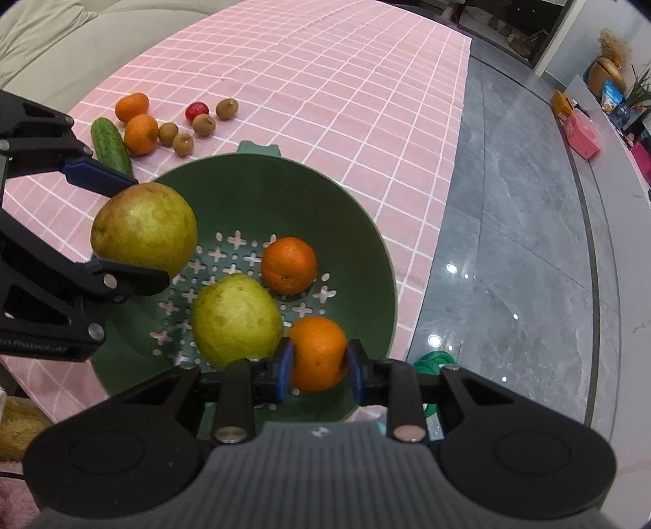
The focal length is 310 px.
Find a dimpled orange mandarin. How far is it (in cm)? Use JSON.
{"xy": [317, 352], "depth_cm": 13.8}
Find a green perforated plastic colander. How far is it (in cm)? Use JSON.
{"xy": [285, 191], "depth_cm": 21.8}
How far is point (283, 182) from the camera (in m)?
0.213
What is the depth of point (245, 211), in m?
0.238
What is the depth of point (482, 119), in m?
1.109
